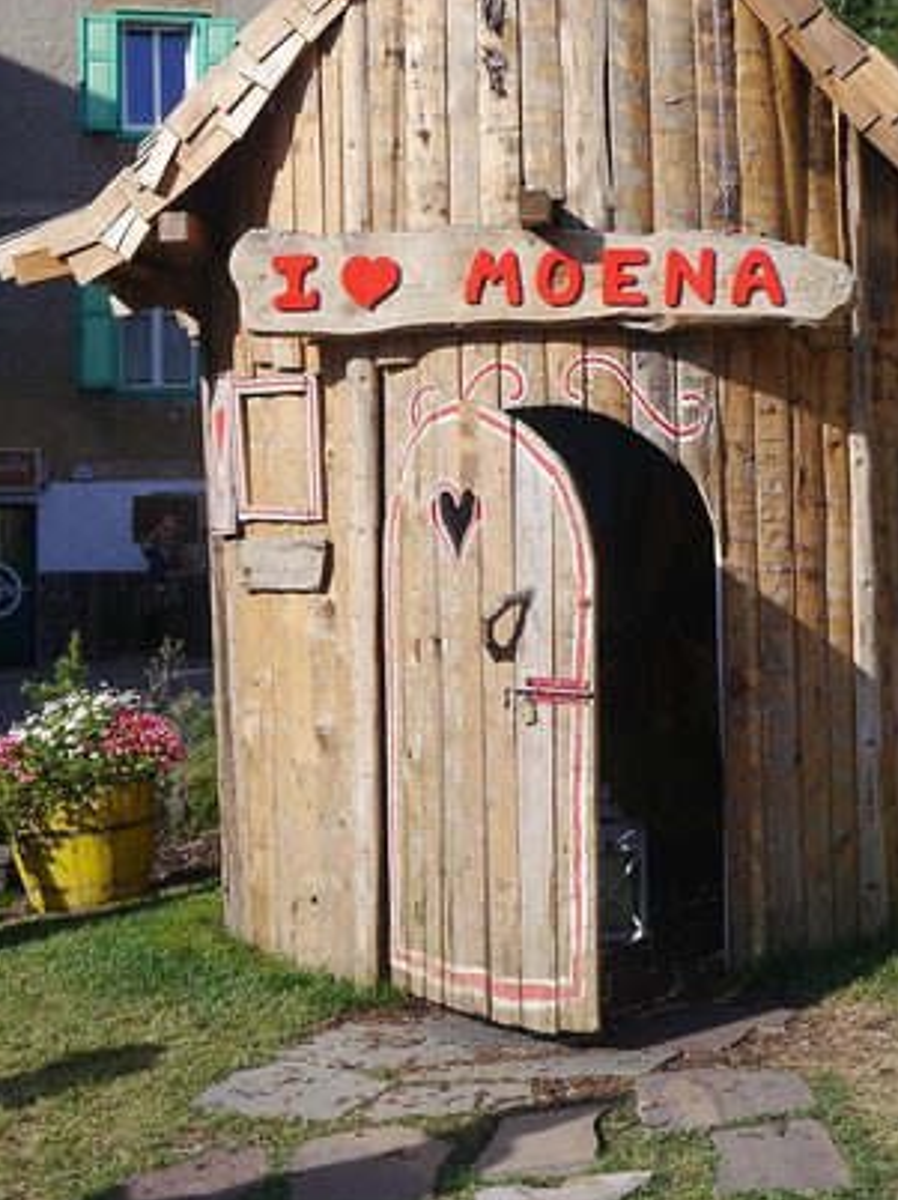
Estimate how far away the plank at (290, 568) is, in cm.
774.3
